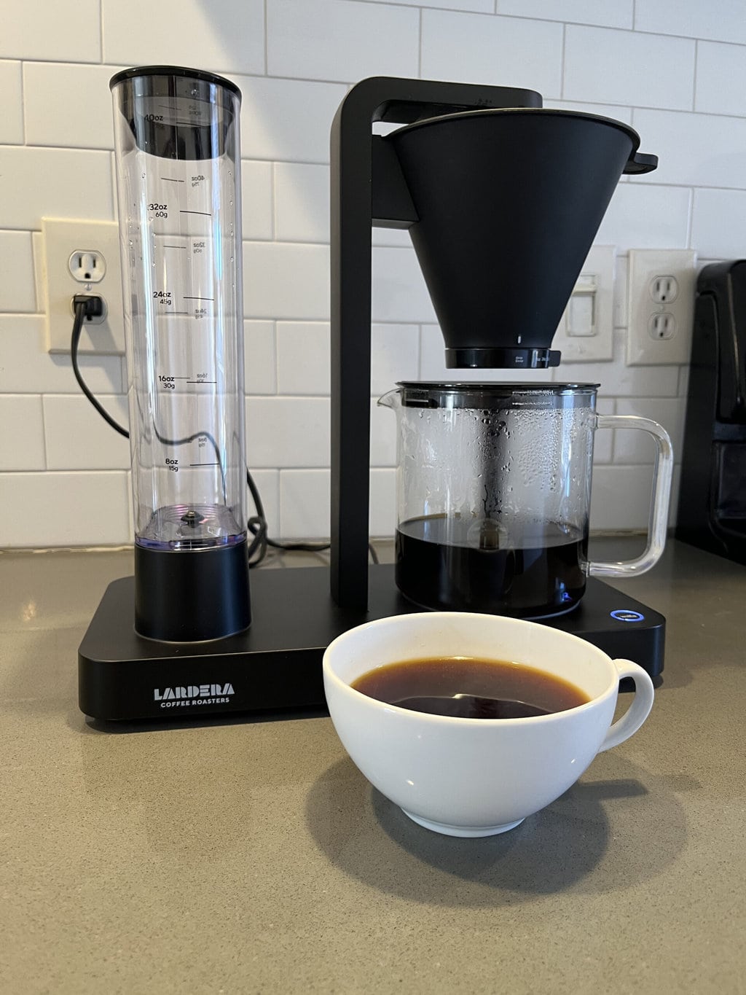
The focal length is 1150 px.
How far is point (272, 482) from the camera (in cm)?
100.5
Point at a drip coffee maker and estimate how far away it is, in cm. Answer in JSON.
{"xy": [492, 321], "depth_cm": 69.5}
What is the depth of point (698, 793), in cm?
58.0
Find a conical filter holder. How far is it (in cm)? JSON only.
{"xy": [508, 220], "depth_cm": 67.0}
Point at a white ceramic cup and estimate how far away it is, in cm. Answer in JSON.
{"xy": [476, 749], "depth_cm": 49.5}
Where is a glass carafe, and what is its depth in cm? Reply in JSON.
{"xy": [505, 495], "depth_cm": 76.3}
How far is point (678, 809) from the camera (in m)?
0.566
